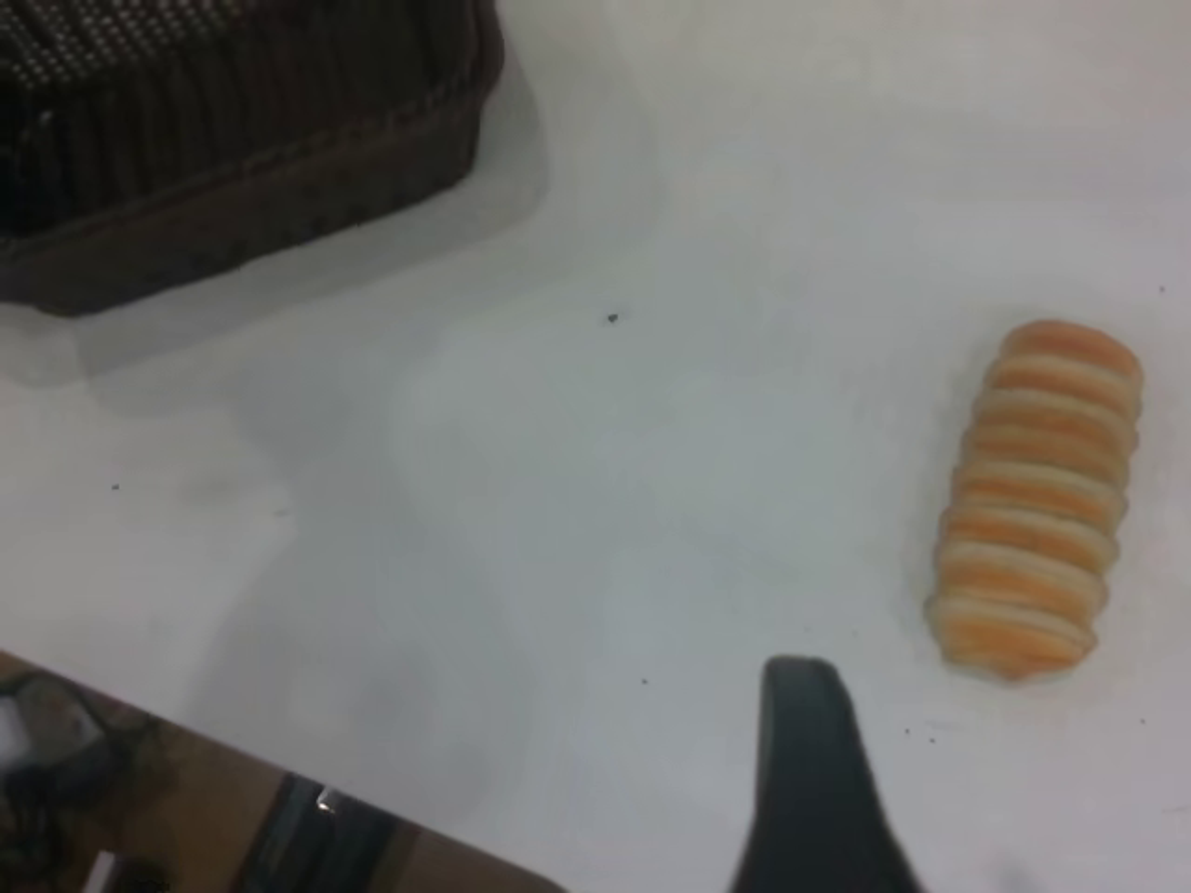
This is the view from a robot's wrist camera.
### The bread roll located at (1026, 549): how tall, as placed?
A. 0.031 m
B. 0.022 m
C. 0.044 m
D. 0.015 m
C

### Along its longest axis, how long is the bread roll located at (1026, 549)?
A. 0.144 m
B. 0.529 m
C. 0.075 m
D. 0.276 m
A

